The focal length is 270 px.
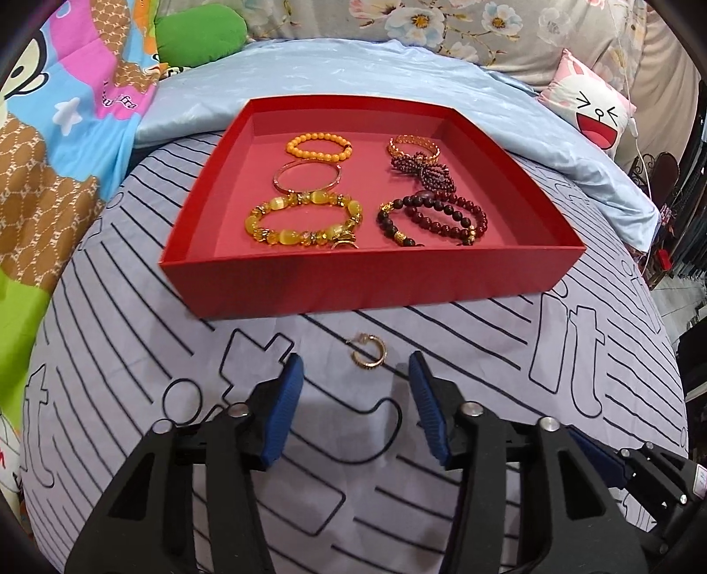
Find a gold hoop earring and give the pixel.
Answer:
[367, 352]

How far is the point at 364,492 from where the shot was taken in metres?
0.096

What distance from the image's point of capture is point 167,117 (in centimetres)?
23.6

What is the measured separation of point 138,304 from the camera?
13.5 centimetres

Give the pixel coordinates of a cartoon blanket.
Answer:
[53, 132]

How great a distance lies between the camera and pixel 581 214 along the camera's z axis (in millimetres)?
252

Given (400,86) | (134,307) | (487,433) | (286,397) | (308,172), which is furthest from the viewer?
(400,86)

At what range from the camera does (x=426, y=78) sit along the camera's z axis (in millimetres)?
423

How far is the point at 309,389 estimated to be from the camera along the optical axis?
0.122 metres

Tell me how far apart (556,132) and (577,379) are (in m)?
0.585

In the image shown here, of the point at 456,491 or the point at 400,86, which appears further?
the point at 400,86

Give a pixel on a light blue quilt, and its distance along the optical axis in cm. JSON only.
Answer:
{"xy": [353, 71], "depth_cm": 37.8}

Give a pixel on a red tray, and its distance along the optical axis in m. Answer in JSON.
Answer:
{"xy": [376, 282], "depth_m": 0.126}

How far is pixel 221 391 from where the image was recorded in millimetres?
116

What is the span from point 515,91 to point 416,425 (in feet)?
3.529

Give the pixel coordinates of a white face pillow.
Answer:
(596, 115)

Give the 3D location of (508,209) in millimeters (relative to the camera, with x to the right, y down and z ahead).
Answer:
(136, -68, 203)

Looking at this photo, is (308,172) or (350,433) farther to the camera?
(308,172)

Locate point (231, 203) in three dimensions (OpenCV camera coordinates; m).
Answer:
(-0.096, -0.065, 0.191)

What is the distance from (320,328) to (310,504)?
90 mm

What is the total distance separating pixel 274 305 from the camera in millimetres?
132

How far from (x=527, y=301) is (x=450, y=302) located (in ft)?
0.213
